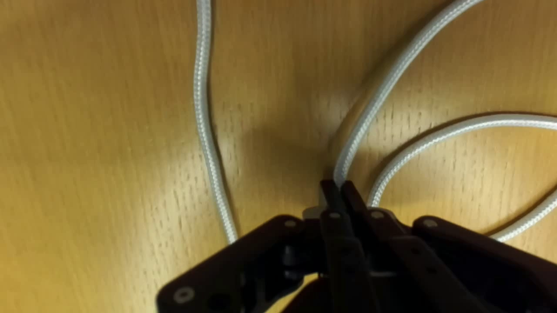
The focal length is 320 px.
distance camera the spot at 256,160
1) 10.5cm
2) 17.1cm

2

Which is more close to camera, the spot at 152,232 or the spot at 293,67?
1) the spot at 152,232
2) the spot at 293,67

2

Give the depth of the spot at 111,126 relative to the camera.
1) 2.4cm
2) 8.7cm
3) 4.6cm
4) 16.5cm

4

